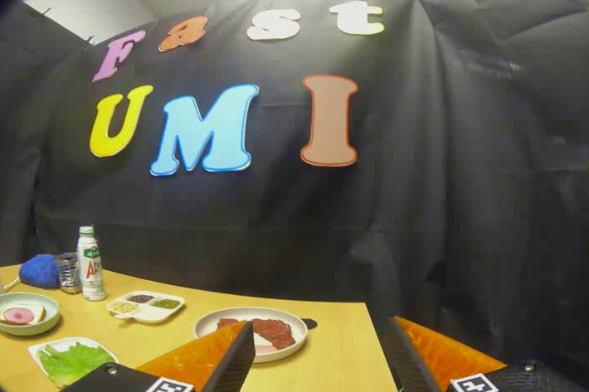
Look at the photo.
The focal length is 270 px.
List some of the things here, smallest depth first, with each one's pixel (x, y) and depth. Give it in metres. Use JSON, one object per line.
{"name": "red meat slice", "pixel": [278, 332], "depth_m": 0.447}
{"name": "white plate", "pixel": [145, 312], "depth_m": 0.454}
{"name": "white plate", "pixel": [208, 323], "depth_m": 0.458}
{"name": "blue foam letter", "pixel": [223, 127], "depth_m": 0.699}

